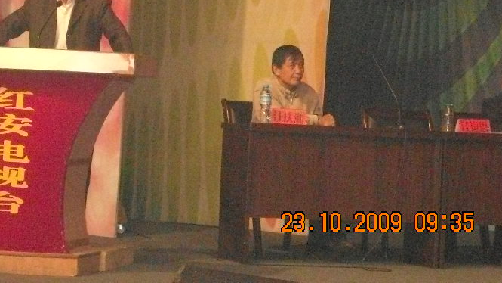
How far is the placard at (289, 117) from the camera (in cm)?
1327.6
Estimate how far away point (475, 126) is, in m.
13.679
